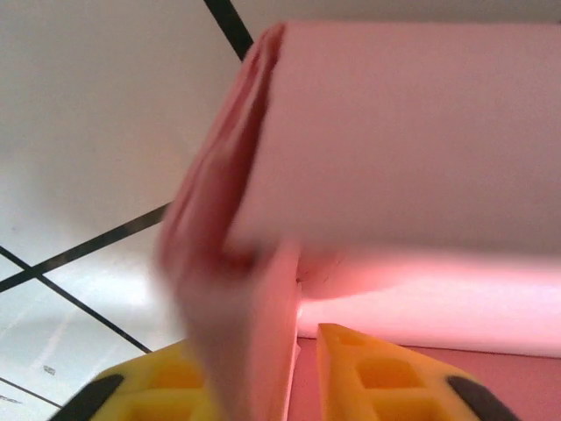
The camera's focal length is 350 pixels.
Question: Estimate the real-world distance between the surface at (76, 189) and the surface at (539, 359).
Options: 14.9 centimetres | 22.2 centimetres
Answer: 14.9 centimetres

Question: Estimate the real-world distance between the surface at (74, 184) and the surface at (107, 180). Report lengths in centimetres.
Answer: 1.0 centimetres

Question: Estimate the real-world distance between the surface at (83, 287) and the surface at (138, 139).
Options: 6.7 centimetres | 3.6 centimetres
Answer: 6.7 centimetres

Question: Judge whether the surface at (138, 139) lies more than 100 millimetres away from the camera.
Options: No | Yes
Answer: No

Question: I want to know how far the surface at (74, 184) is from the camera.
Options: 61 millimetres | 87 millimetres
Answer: 87 millimetres

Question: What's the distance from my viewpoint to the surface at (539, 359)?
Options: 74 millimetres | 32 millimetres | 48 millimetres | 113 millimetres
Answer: 113 millimetres

